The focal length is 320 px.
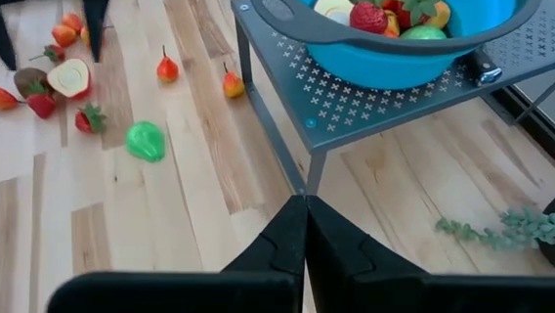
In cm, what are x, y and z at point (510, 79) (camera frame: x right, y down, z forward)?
(21.5, -7.1, 29.1)

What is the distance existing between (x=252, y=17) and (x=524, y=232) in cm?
35.9

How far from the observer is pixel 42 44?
52.8 centimetres

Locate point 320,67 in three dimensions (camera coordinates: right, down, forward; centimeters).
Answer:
(4.0, -8.5, 30.0)

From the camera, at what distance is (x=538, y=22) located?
12.85 inches

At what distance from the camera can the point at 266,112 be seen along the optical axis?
44.4 centimetres

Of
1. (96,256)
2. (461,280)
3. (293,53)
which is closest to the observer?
(461,280)

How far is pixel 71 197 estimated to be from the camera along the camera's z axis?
15.10 inches

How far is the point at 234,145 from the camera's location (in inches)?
16.51

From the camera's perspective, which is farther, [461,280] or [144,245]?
[144,245]

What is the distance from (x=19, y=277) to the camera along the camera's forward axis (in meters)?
0.34

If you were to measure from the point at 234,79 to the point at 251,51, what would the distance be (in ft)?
0.29

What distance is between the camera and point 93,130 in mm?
422

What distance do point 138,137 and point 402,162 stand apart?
1.100 ft

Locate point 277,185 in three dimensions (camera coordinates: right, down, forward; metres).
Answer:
(0.001, 0.035, 0.389)

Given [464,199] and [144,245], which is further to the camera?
[464,199]

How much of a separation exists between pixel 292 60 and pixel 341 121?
8.4cm

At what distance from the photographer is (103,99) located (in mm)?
463

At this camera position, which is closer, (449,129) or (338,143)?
(338,143)

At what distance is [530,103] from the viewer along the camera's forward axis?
417 millimetres

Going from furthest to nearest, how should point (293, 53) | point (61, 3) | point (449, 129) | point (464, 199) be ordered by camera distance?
point (61, 3)
point (449, 129)
point (464, 199)
point (293, 53)

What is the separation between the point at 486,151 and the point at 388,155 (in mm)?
128

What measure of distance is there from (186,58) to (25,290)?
0.36 metres
